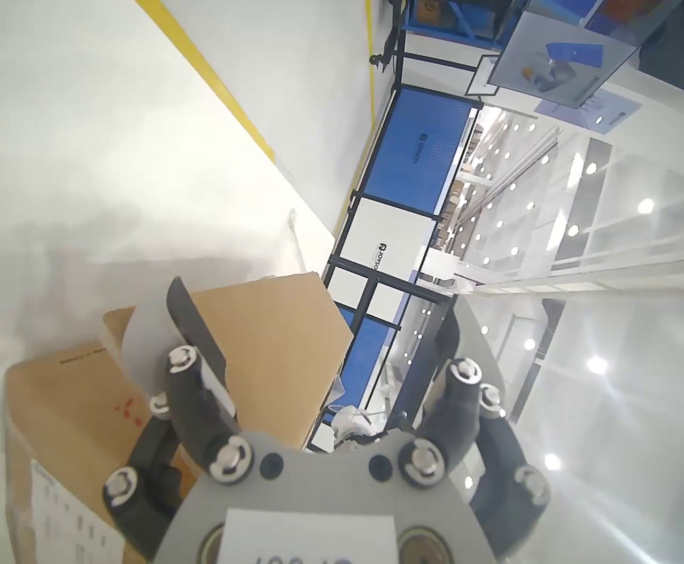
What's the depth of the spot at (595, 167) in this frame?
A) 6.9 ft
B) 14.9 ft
B
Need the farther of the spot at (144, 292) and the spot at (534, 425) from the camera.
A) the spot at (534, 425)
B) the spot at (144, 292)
A
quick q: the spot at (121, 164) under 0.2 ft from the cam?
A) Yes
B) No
B
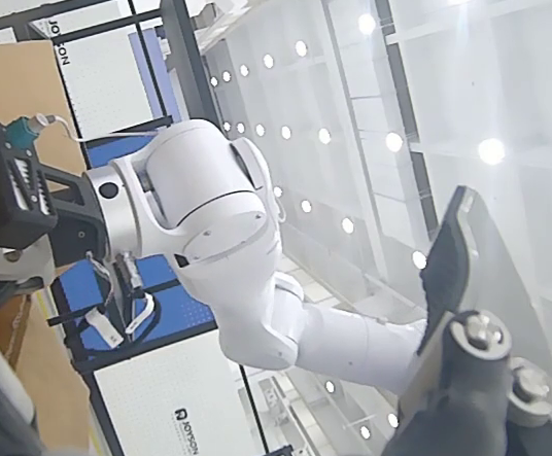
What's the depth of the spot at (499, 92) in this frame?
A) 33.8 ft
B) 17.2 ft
B
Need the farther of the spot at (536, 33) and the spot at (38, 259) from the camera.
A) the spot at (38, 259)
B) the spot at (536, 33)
B
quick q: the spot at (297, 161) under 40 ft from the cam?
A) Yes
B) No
A
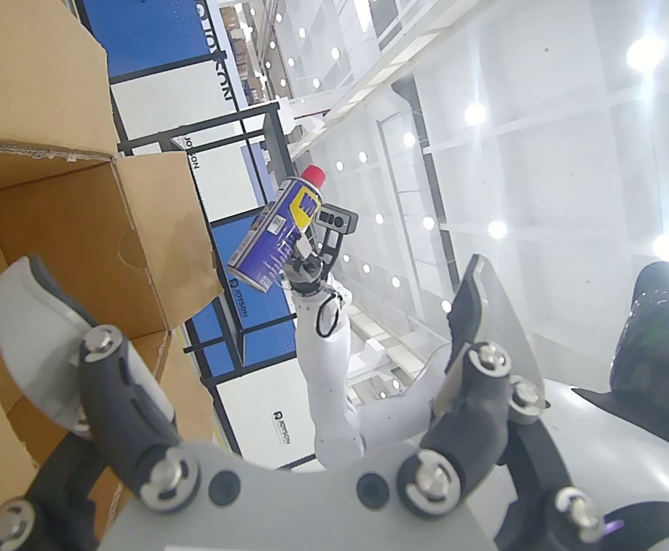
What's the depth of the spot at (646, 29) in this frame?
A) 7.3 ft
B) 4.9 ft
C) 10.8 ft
C
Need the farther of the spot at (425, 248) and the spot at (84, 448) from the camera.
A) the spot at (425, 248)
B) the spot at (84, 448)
A
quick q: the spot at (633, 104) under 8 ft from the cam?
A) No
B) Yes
A
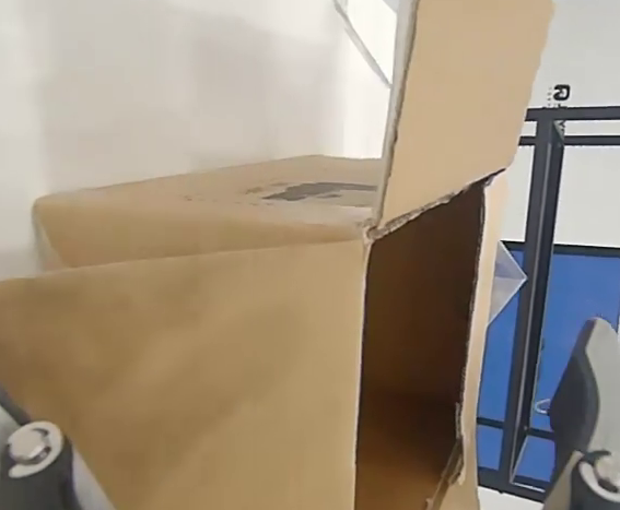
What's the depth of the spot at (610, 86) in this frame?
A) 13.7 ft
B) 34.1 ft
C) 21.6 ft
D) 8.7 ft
D
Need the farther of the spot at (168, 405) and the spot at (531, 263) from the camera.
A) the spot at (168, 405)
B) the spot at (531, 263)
B
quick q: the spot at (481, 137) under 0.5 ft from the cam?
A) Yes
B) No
B
